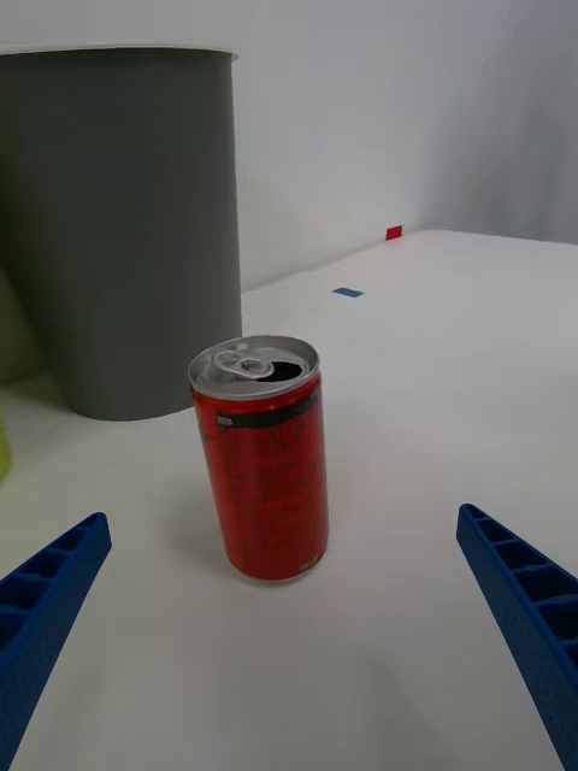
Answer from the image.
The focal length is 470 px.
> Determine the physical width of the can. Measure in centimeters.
4.9
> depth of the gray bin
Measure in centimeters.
28.2
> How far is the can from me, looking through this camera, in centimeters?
18.0
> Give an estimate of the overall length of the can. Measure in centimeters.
11.2
